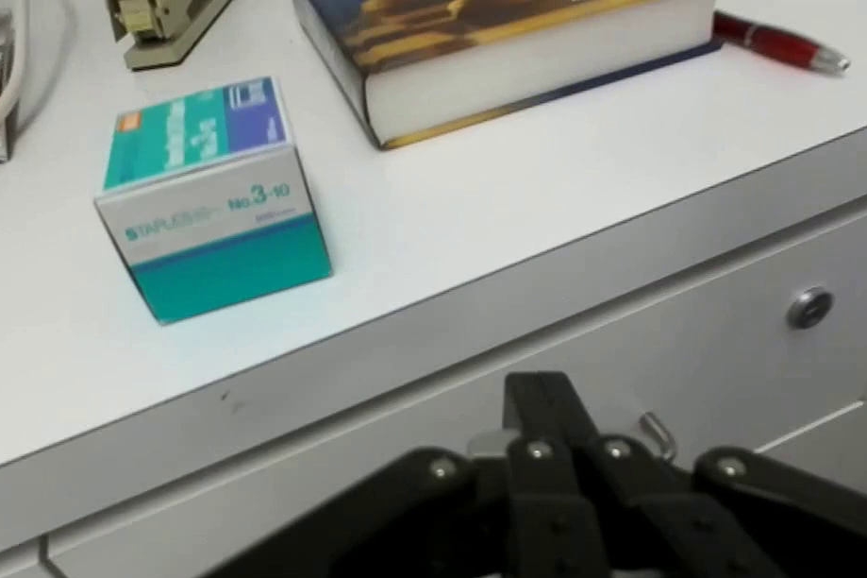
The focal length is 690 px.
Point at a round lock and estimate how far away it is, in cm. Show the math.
Position in the image: (810, 309)
Endpoints: (795, 330), (823, 287)
Size in the image = √((823 − 795)² + (330 − 287)²) = 51 px
Real size ≈ 2.5 cm
Depth = focal length × real size / size in the image = 690 × 2.5 / 51 = 33.8 cm
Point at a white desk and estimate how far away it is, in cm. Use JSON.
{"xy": [459, 207], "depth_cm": 29.7}
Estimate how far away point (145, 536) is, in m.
0.277
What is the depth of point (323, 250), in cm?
26.9
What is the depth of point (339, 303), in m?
0.265
